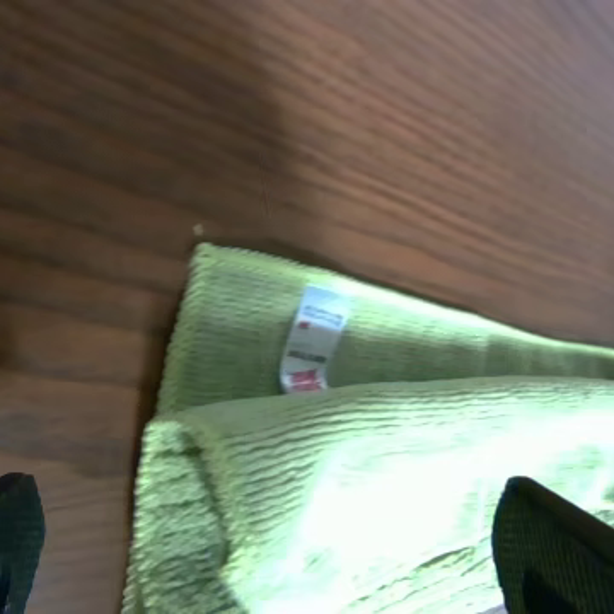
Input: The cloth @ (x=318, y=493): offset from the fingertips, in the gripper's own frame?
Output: Move 0.6 inches to the right, 1.3 inches down and 1.4 inches forward.
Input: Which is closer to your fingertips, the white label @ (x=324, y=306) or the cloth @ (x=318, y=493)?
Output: It would be the cloth.
